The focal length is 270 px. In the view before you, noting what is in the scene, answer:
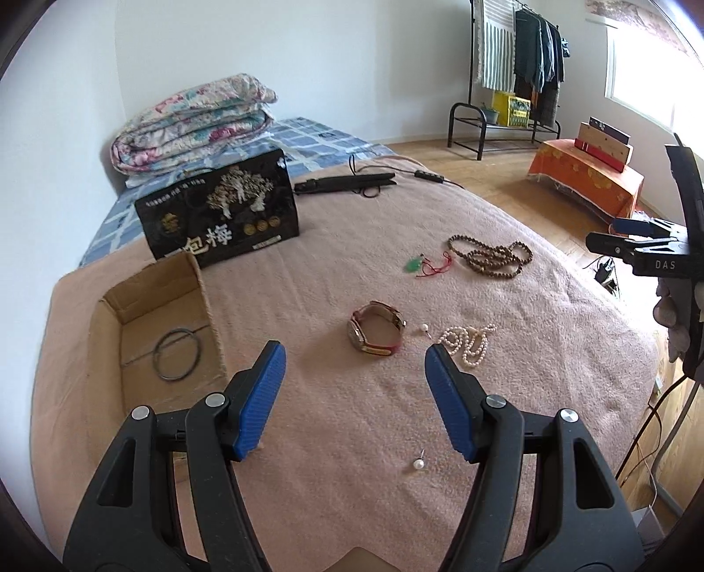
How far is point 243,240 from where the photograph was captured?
384mm

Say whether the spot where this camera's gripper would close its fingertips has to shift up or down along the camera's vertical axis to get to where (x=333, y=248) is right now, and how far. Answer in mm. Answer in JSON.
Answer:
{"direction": "up", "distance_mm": 77}

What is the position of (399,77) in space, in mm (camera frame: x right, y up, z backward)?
(330, 1424, -1532)

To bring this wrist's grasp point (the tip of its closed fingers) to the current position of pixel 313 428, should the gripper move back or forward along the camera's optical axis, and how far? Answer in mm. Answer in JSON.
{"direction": "forward", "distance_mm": 82}

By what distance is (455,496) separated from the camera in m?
0.158

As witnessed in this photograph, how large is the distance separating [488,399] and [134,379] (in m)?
0.354

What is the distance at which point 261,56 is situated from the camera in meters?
1.091

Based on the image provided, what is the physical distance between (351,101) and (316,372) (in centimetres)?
179.5

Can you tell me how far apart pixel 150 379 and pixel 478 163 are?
1.957 m

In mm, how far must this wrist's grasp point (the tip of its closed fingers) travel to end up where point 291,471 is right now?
148

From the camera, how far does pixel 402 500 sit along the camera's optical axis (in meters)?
0.161

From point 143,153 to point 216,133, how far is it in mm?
327

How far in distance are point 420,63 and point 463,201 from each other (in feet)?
5.800

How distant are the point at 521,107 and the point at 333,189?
2144 millimetres

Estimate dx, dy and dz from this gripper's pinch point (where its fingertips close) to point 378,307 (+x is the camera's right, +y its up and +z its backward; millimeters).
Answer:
(28, 3, -162)

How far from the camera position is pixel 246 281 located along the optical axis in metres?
0.355

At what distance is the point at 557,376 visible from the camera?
0.734 ft

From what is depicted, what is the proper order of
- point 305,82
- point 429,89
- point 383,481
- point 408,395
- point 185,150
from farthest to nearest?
point 429,89
point 305,82
point 185,150
point 408,395
point 383,481

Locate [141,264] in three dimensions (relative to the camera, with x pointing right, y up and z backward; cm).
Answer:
(-40.3, 2.5, -40.1)

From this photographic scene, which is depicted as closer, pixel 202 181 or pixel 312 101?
pixel 202 181

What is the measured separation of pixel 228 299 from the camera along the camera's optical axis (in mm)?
330

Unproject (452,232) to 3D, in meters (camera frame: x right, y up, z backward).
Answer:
(0.161, 0.072, -0.417)

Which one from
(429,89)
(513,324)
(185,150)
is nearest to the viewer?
(513,324)

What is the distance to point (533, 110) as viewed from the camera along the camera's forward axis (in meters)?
1.685

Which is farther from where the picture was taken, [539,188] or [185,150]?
[539,188]

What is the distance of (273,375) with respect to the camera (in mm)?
101

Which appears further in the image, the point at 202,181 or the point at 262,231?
the point at 262,231
